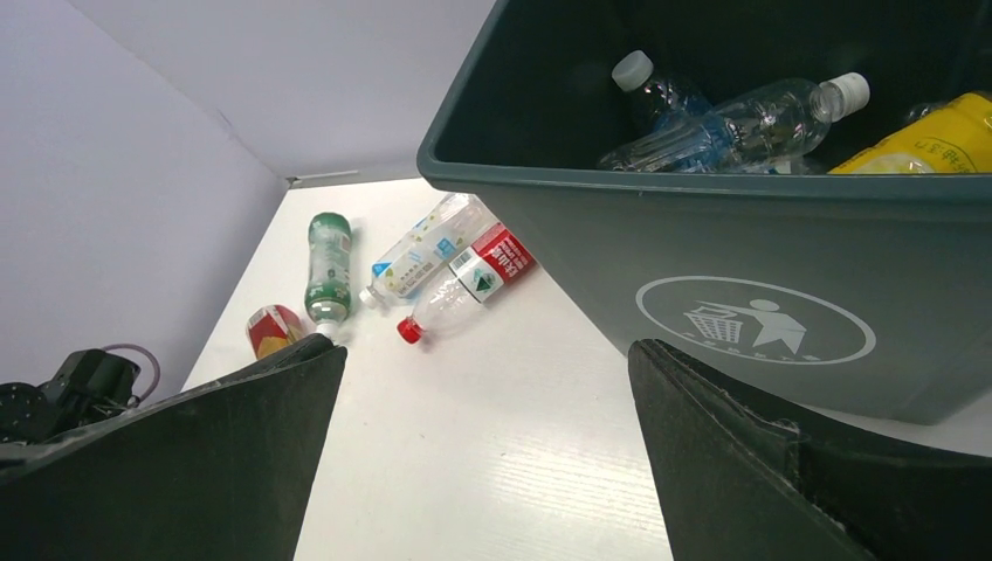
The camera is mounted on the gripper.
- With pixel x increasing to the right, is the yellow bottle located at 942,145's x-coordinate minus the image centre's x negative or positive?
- Positive
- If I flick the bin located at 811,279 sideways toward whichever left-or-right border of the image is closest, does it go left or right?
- Right
